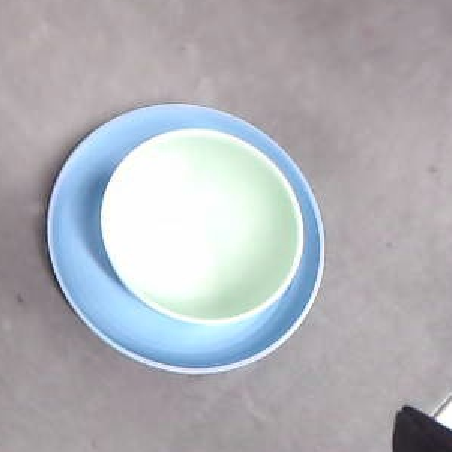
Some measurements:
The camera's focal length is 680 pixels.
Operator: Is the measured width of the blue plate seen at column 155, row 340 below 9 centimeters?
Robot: No
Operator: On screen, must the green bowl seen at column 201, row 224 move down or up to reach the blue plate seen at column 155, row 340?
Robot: Down
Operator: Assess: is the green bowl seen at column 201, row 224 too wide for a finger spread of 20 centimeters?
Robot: No
